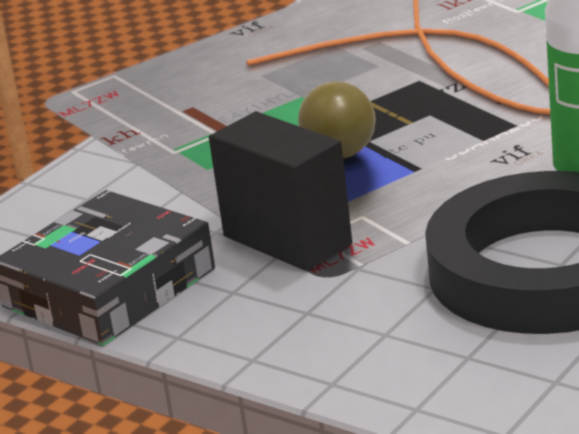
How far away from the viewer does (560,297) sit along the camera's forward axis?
0.86 metres

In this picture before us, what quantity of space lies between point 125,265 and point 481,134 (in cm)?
24.3

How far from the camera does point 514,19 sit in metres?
1.18

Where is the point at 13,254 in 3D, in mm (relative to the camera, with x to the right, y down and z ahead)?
(-137, 19, 932)

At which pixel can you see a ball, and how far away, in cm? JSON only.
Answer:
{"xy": [339, 115], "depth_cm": 101.5}

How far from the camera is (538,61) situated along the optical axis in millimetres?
1123

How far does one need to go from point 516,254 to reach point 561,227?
3.1cm

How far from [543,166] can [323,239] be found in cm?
14.2

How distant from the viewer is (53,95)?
3.26 meters

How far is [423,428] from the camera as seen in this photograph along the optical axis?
0.81m

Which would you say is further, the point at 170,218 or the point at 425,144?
the point at 425,144

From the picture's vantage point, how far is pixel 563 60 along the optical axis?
93.2cm

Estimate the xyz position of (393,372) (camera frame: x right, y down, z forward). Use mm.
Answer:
(47, 71, 854)

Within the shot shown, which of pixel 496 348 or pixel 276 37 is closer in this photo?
pixel 496 348

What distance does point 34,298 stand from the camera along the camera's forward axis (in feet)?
3.02

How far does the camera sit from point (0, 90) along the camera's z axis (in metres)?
2.92

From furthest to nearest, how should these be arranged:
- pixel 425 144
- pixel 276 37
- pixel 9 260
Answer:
1. pixel 276 37
2. pixel 425 144
3. pixel 9 260

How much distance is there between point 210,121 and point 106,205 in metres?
0.15
